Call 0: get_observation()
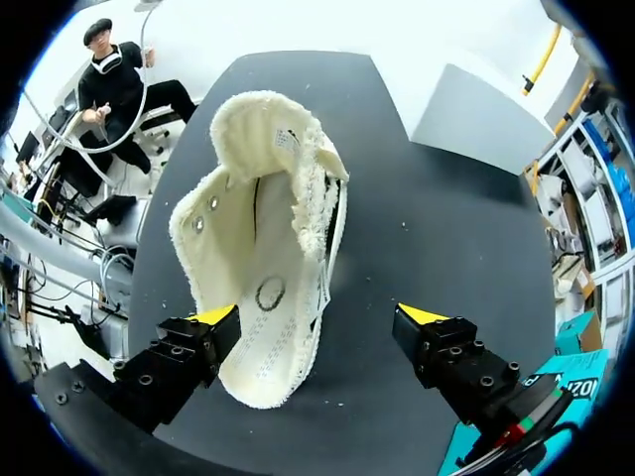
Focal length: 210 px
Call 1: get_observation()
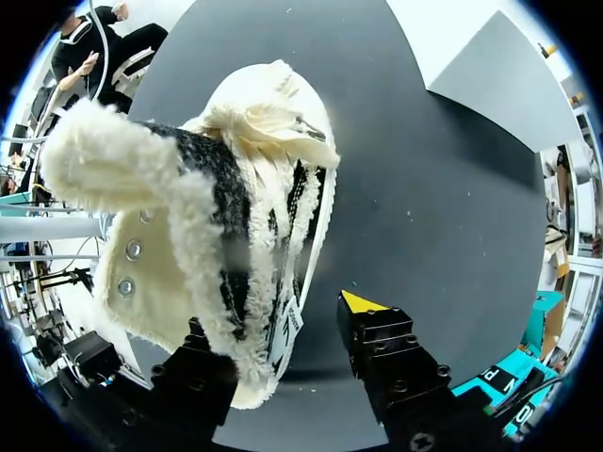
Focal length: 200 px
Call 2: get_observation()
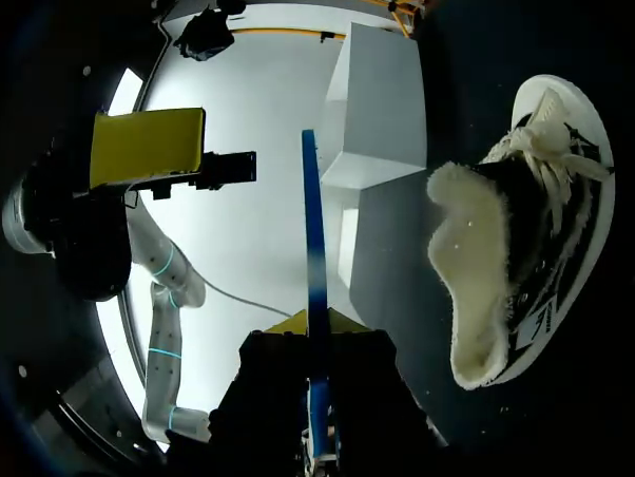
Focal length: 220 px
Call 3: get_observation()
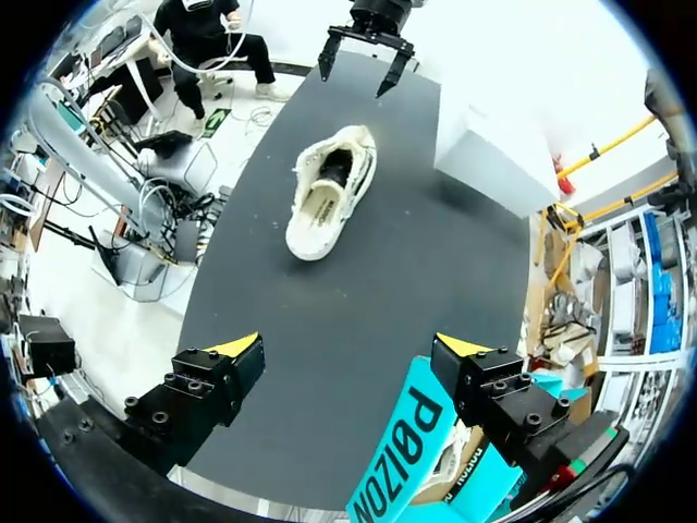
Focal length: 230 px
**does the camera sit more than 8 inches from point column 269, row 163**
Yep.

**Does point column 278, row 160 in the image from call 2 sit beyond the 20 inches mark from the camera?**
Yep.

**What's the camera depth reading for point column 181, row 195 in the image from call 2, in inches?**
56.6

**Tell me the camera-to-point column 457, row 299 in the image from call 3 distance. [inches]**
15.7

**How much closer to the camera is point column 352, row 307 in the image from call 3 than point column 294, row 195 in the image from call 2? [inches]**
45.5

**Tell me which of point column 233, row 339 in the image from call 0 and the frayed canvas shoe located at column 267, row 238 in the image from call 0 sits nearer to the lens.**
point column 233, row 339 in the image from call 0

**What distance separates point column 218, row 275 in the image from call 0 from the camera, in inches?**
5.3

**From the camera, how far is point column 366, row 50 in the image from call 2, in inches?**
10.9

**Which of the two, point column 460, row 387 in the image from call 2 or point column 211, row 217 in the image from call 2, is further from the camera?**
point column 211, row 217 in the image from call 2

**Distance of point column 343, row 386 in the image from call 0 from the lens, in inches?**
6.0

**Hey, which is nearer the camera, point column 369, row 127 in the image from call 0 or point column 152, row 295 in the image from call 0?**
point column 152, row 295 in the image from call 0

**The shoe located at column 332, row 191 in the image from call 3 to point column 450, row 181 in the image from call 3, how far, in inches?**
11.0

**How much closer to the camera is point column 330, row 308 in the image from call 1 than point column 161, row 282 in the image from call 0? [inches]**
1.1

